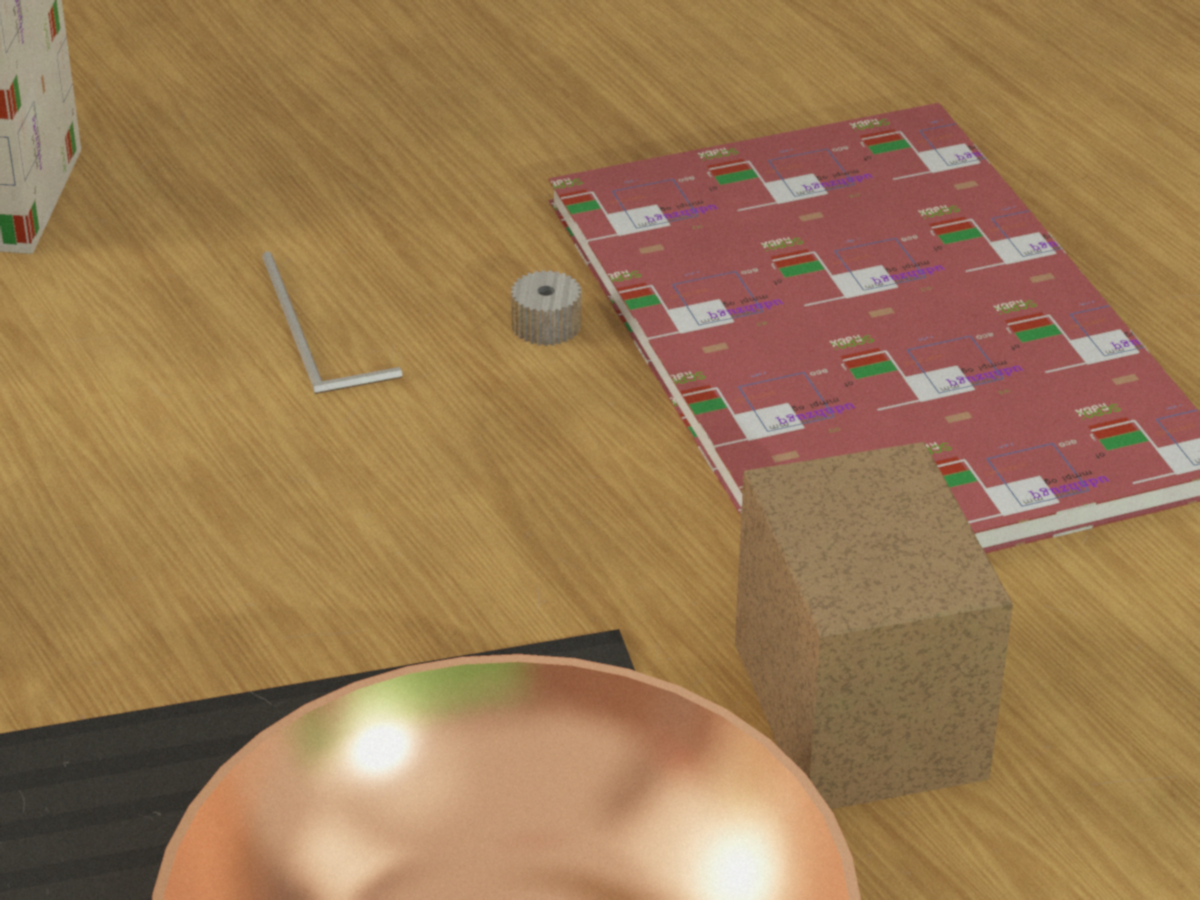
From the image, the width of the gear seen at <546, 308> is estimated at 1.0 in.
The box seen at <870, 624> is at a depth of 30.4 in.
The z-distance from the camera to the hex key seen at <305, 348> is 38.6 in.
